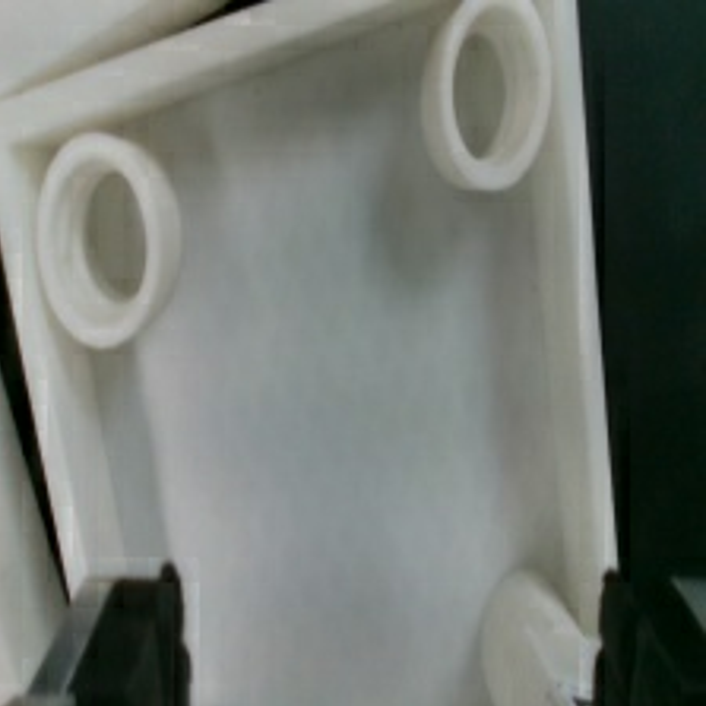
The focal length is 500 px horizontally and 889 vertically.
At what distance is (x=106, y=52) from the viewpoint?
6.02 inches

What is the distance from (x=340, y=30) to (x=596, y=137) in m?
0.10

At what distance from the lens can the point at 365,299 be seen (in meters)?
0.17

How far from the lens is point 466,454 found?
0.18 meters

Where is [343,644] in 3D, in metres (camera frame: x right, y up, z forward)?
(-0.003, -0.060, 0.185)

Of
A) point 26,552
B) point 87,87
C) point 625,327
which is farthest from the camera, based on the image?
point 625,327

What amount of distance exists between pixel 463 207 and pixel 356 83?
1.73 inches

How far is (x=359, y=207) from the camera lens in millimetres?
170

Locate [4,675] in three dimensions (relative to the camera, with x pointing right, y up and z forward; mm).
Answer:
(-107, -56, 154)

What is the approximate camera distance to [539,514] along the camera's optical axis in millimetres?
186

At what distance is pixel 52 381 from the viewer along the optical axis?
0.471ft

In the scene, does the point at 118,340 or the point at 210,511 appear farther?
the point at 210,511

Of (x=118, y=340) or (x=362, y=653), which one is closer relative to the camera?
(x=118, y=340)

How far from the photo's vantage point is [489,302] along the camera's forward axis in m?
0.18

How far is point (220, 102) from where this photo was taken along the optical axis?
16.3 cm

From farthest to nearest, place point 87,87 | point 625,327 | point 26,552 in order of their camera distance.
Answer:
point 625,327 > point 26,552 > point 87,87

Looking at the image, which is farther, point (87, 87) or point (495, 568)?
point (495, 568)

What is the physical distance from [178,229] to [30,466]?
6.9 centimetres

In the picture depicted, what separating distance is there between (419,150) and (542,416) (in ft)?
0.23

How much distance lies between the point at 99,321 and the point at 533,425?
0.14 metres

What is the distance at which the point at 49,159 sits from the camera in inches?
5.75

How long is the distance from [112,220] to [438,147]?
105 millimetres

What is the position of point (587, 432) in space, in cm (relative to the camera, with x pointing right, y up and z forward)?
(7.4, -1.4, 15.8)
